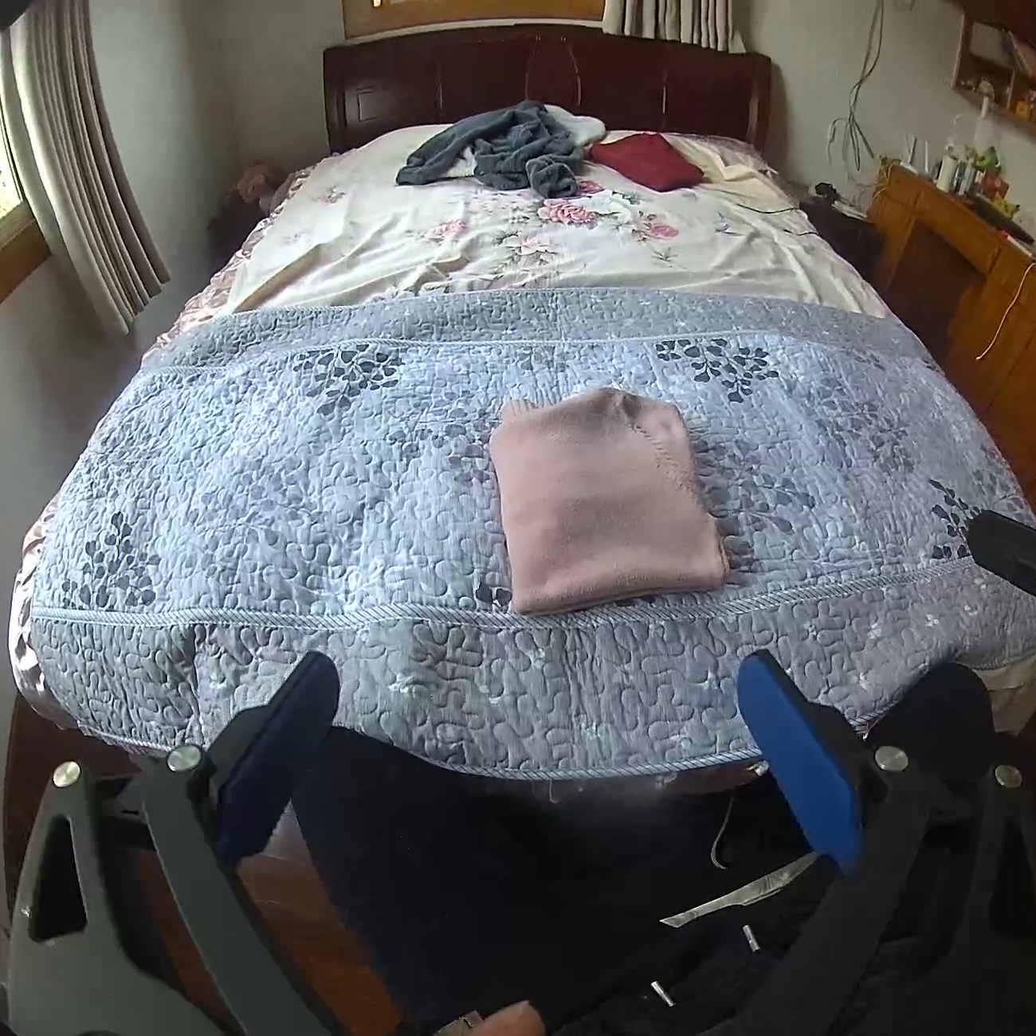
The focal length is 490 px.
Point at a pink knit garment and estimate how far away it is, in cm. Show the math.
Location: (604, 516)
Endpoints: (500, 511), (696, 482)
Apparent size = √((696 − 500)² + (511 − 482)²) = 198 px
Real size ≈ 21.7 cm
Depth = focal length × real size ÷ apparent size = 490 × 21.7 ÷ 198 = 53.7 cm
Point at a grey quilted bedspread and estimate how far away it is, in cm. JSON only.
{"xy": [289, 484], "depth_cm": 56.5}
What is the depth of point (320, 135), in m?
1.417
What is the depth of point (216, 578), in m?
0.464
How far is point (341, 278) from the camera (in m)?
0.882
